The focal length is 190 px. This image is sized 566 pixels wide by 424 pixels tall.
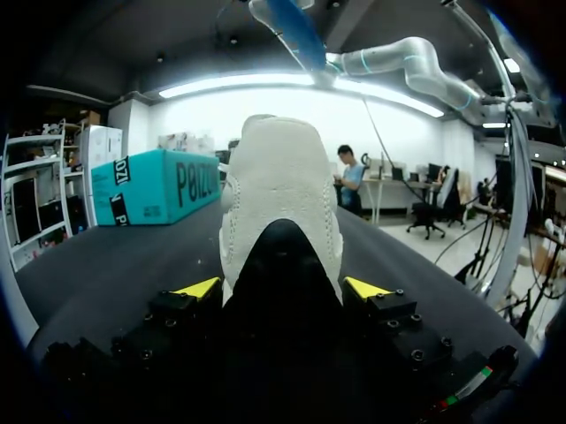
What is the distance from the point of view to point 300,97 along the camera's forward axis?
2.938 metres

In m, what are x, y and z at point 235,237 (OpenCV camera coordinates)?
(-0.020, 0.009, 0.077)

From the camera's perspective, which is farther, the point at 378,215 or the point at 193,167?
the point at 378,215

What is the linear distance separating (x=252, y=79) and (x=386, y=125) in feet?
9.034

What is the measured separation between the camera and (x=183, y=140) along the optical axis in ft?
9.722

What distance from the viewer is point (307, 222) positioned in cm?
7.4

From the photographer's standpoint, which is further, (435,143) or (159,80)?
(435,143)

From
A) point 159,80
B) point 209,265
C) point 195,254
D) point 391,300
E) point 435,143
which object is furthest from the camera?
point 435,143

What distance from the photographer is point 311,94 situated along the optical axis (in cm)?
292.9

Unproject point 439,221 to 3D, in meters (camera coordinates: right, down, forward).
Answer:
(3.130, 0.089, 2.768)

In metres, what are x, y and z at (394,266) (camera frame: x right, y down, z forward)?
(0.122, 0.054, 0.174)

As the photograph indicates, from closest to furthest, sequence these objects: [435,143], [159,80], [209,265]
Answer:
1. [209,265]
2. [159,80]
3. [435,143]

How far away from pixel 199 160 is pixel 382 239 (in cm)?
49.9

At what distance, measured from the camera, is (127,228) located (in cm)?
31.1

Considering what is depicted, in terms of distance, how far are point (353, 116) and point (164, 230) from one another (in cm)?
372.3

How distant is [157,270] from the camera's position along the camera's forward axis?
0.544 ft

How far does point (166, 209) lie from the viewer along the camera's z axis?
1.076 feet

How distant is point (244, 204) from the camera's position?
0.076 m

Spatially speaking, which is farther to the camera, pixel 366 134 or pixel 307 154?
pixel 366 134

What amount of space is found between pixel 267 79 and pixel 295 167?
332.9 cm

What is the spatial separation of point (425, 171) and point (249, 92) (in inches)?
163.31

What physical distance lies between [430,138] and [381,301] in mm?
5043

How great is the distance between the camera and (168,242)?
0.811 feet
